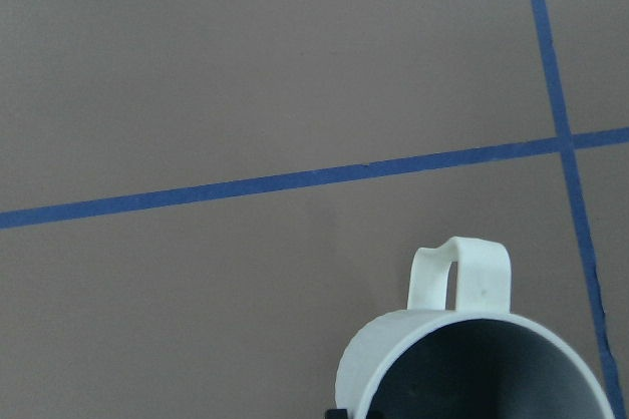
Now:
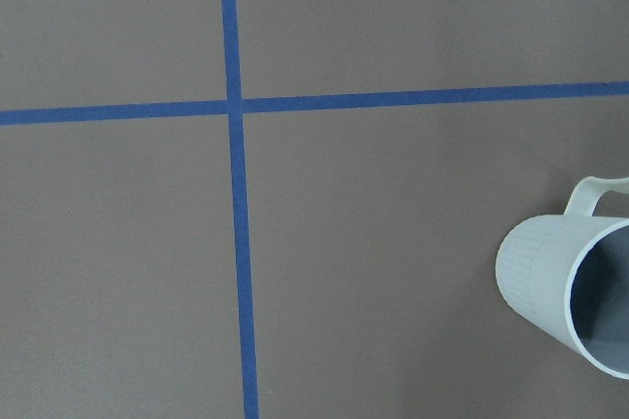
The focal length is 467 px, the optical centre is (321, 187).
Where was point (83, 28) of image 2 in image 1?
out of view
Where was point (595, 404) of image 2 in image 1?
out of view
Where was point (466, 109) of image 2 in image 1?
[206, 209]
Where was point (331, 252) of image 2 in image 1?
[55, 389]
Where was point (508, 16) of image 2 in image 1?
[247, 101]
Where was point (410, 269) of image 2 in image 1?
[151, 402]
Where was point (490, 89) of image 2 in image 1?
[231, 184]
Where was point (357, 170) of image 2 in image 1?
[82, 291]
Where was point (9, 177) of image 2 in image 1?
out of view
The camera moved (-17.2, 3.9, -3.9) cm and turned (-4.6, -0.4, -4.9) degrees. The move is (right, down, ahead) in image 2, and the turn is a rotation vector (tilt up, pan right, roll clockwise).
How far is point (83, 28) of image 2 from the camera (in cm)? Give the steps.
Same point in image 1: out of view, so can't triangulate
Depth by eye ≈ 31.9 cm
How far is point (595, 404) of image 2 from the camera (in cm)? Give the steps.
Same point in image 1: out of view, so can't triangulate
Depth by eye ≈ 33.3 cm
